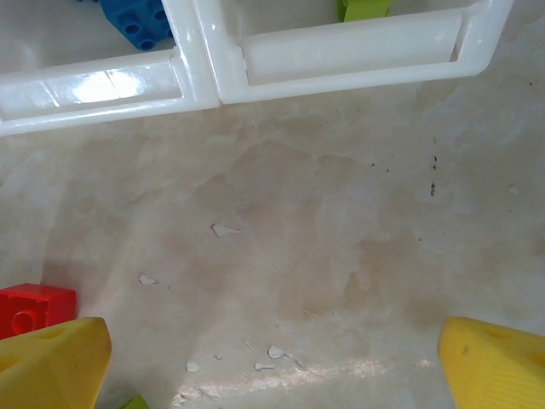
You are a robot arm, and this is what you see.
From where the picture was taken, the red brick located at 34,308 is about 17.3 cm away.
The depth at the spot at pixel 391,138 is 17.8 cm.
From where the picture was taken, the spot at pixel 33,181 is about 19.6 cm away.
Seen from the camera, of the spot at pixel 465,394 and the containers located at 341,60 the further one is the containers located at 341,60.
Looking through the camera, the spot at pixel 354,135 is about 17.9 cm away.
Given the spot at pixel 266,289 and the spot at pixel 477,37, the farther one from the lens is the spot at pixel 266,289.
Measured from the camera, the spot at pixel 482,214 is 17.3 cm away.
